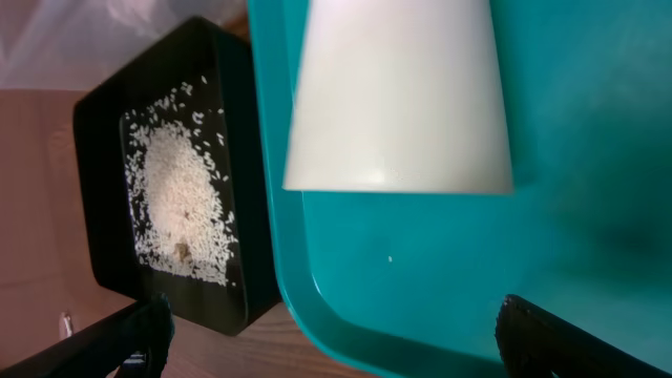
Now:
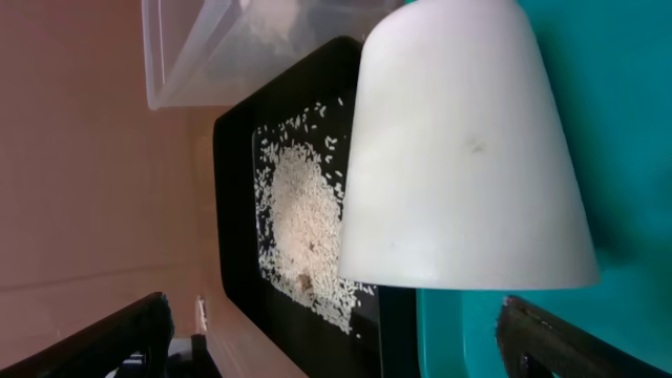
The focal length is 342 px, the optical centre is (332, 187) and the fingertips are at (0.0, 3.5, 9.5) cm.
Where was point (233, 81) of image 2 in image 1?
[96, 65]
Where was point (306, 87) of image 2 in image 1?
[171, 68]
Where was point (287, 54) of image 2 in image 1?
[149, 35]
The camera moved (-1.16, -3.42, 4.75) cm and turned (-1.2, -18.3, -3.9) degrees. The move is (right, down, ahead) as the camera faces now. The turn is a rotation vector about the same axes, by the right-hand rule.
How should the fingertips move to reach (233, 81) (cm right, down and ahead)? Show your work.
Match in image 1: (96, 65)
Lens distortion: small, but there's too little parallax to triangulate reliably
Estimated depth ≈ 26.4 cm
Right of the camera = (x - centre x) * depth / focal length = (233 - 332) * 26.4 / 342 = -7.6 cm
Down from the camera = (y - centre y) * depth / focal length = (81 - 187) * 26.4 / 342 = -8.2 cm
From the fingertips = (right, down, depth) - fingertips = (-7.6, -8.2, 26.4) - (0.0, 3.5, 9.5) = (-7.6, -11.7, 16.9) cm
If I closed now, would that point be between the fingertips? no
